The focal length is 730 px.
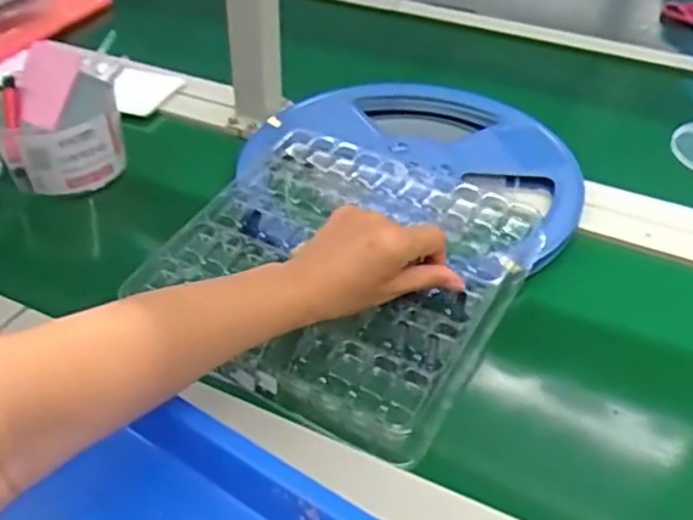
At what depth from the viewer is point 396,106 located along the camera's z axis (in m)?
0.808

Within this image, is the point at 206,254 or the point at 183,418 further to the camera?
the point at 206,254

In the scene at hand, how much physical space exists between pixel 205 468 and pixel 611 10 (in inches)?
101.86

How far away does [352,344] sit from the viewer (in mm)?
518

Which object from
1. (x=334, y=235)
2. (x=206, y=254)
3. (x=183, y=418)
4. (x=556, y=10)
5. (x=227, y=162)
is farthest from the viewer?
(x=556, y=10)

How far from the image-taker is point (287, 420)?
49.9 centimetres

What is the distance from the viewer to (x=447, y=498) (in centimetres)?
44.6

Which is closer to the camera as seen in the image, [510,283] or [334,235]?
[334,235]

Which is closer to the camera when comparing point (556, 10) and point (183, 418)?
point (183, 418)

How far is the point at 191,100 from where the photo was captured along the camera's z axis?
80.0 centimetres

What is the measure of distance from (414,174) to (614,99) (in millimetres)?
492

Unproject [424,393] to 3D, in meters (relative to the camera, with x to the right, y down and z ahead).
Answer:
(0.052, 0.089, 0.489)

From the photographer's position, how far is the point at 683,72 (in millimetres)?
947

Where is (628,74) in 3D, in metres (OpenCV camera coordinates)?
(0.380, -0.250, 0.980)

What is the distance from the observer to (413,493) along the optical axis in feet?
1.477

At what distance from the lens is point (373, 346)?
52.2 centimetres

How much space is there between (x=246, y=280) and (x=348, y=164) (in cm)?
21.3

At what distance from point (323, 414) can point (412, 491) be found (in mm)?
82

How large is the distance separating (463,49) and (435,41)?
0.040 metres

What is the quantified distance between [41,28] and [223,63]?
0.218 m

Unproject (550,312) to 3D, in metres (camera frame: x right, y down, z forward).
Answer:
(0.171, 0.044, 0.609)

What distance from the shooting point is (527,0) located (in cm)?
120.5

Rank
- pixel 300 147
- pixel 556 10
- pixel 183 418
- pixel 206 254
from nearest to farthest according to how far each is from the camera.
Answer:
1. pixel 183 418
2. pixel 206 254
3. pixel 300 147
4. pixel 556 10
